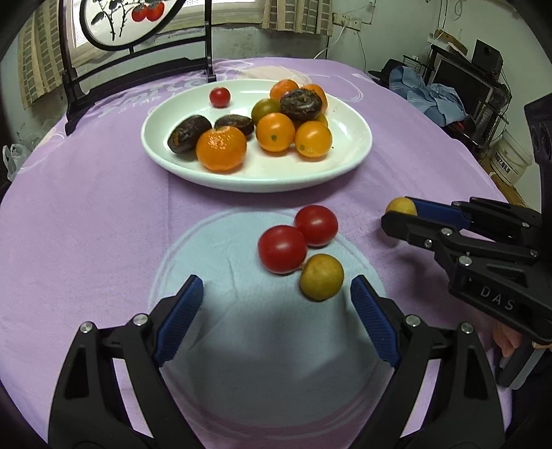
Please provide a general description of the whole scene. A table with a purple surface holds a white dish of small, round fruits in several colours, and a few more lie in front of it. Black gripper fingers reach in from the bottom edge, and another black gripper device is visible on the right. A dark chair, a curtain and assorted household items appear in the background.
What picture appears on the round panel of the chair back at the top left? Red fruit on a branch
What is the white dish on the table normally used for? Holding or serving food
What is the depth value of the olive-yellow fruit at (322, 277)? Tell me briefly. Approximately 11.4 cm.
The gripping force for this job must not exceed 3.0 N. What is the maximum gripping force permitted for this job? The maximum permitted gripping force is 3.0 N.
How far is the point at (377, 288) from where the picture was taken? Tell me briefly. Roughly 13.1 cm from the viewpoint.
